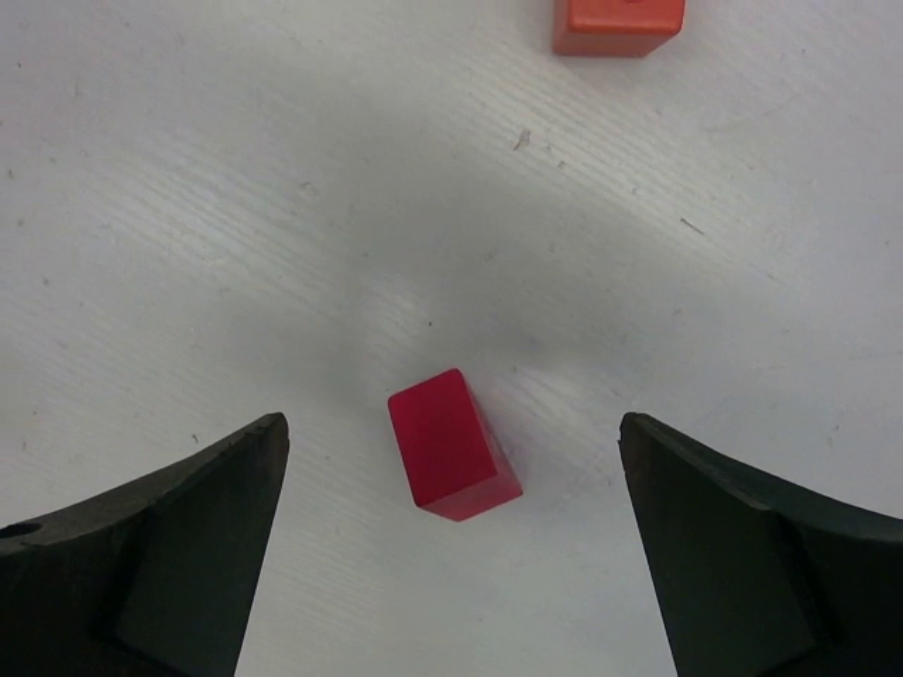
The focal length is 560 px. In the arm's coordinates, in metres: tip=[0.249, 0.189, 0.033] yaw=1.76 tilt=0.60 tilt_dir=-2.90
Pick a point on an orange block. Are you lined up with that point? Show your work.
Orange block: at (617, 21)
Going straight down, the gripper lands at: (464, 360)
Gap right in the image ≈ 0.039 m
Gap up in the image ≈ 0.099 m
Image right, in the arm's axes = (cos(yaw), sin(yaw)) = (cos(1.76), sin(1.76)) = (-0.188, 0.982)
Image up, in the arm's axes = (-sin(yaw), cos(yaw)) = (-0.982, -0.188)
Move = gap right · image right + gap up · image up = 0.039 · (-0.188, 0.982) + 0.099 · (-0.982, -0.188) = (-0.105, 0.020) m
Goal = tip + move = (0.249, 0.189) + (-0.105, 0.020) = (0.144, 0.209) m
Length of the move = √((-0.105)² + 0.020²) = 0.107 m
Lined up (within 0.02 m)? 0.107 ≥ 0.02, so no
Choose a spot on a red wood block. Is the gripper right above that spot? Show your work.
Red wood block: at (452, 444)
Going straight down, the gripper lands at: (464, 360)
Gap right in the image ≈ -0.003 m
Gap up in the image ≈ -0.023 m
Image right, in the arm's axes = (cos(yaw), sin(yaw)) = (cos(1.76), sin(1.76)) = (-0.188, 0.982)
Image up, in the arm's axes = (-sin(yaw), cos(yaw)) = (-0.982, -0.188)
Move = gap right · image right + gap up · image up = -0.003 · (-0.188, 0.982) + (-0.023) · (-0.982, -0.188) = (0.023, 0.001) m
Goal = tip + move = (0.249, 0.189) + (0.023, 0.001) = (0.272, 0.190) m
Length of the move = √(0.023² + 0.001²) = 0.023 m
Lined up (within 0.02 m)? 0.023 ≥ 0.02, so no
